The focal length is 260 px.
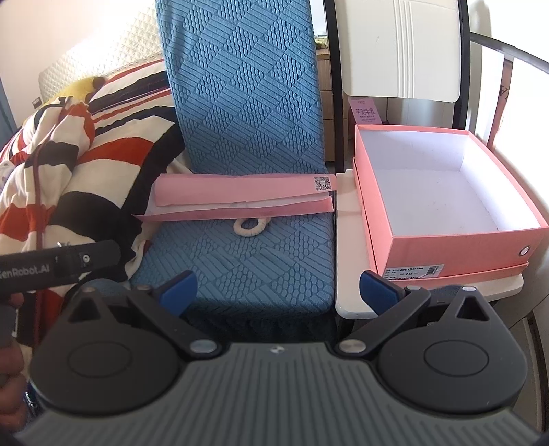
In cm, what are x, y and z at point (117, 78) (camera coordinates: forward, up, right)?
(103.9, 79.2, -88.5)

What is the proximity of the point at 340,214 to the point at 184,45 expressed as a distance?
50.2 cm

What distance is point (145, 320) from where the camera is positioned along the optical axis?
65 mm

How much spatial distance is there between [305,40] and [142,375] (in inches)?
20.96

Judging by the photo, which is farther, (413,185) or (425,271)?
(413,185)

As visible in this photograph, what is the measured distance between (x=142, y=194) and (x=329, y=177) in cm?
39.5

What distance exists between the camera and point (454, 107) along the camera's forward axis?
436 mm

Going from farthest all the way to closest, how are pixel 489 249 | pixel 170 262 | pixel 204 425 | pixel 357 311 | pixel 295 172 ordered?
pixel 295 172 → pixel 170 262 → pixel 357 311 → pixel 489 249 → pixel 204 425

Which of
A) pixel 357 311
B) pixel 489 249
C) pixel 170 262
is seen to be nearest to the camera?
pixel 489 249

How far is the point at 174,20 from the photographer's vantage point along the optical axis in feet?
1.30

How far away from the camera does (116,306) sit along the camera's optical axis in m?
0.07

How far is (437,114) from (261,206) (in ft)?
2.36

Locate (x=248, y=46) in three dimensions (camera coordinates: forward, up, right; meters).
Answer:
(0.429, 0.358, -0.057)

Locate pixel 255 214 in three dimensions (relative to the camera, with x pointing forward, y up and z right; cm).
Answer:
(45.2, 1.0, -3.7)

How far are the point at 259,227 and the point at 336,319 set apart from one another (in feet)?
0.69

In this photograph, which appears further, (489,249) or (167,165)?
(167,165)

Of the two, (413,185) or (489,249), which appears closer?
(489,249)

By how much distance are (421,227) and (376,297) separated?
14.85 inches

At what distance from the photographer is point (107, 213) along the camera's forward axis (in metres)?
0.39

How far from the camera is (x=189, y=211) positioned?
47.3 cm

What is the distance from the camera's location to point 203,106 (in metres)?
0.52

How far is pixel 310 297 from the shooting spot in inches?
13.91

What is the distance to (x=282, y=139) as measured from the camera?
0.55 m
